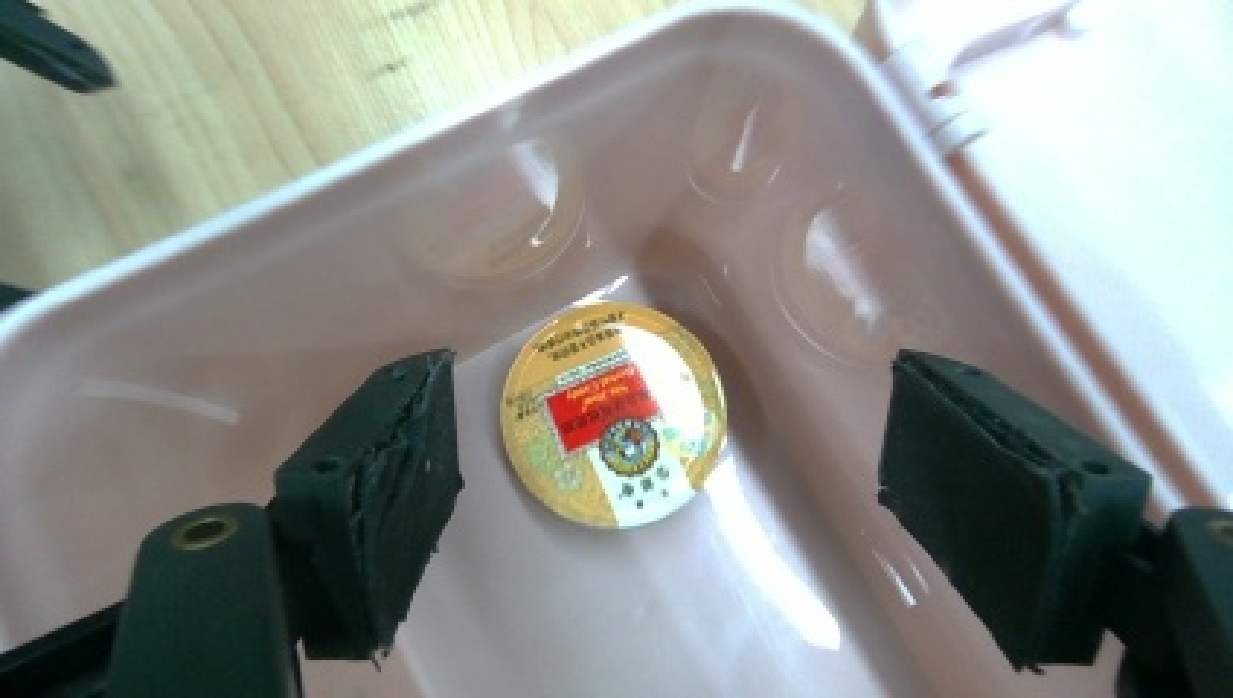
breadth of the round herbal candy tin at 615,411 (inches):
2.7
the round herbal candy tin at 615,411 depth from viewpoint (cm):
19.3
